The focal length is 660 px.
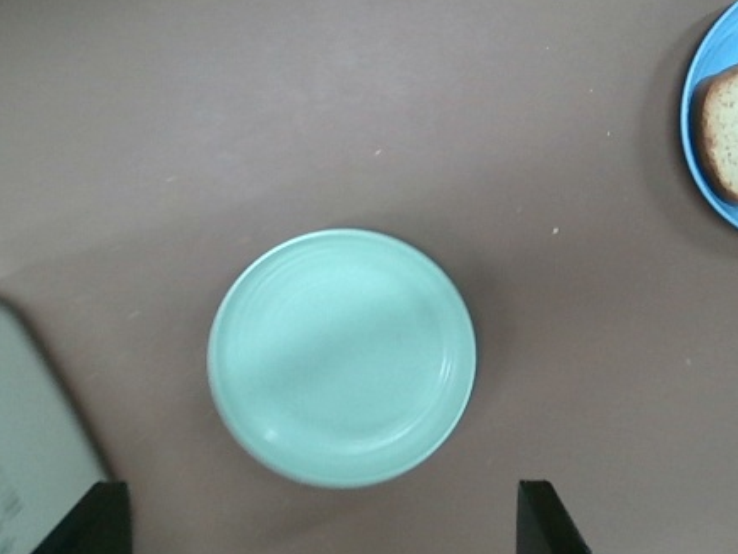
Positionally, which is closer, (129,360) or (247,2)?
(247,2)

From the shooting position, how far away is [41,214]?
0.491 m

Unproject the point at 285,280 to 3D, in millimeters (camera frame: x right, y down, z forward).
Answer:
(-63, 2, 493)

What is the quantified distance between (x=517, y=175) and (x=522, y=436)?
0.686 feet

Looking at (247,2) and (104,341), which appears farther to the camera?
(104,341)

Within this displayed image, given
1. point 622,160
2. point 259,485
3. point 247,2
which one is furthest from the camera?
point 259,485

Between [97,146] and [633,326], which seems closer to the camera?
[97,146]

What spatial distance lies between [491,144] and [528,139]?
0.093ft

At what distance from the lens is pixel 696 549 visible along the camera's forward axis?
557mm

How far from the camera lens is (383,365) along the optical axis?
1.683 ft

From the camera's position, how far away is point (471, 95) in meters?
0.482

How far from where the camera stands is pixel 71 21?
0.464m

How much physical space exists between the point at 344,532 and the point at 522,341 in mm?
214

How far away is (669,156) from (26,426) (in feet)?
1.652

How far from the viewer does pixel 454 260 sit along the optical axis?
50.6cm

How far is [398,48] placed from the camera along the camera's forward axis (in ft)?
1.556

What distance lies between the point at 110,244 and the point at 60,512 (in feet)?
0.624

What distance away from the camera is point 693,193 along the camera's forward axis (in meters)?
0.502

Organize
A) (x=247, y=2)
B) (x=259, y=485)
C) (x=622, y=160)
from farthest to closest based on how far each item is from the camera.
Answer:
(x=259, y=485)
(x=622, y=160)
(x=247, y=2)

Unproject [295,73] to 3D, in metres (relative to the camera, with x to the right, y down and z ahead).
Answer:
(-0.054, -0.150, 0.476)

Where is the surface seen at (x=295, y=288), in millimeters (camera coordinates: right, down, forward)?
(-56, 9, 497)

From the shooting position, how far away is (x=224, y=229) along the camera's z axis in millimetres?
497

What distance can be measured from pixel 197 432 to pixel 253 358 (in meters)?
0.081
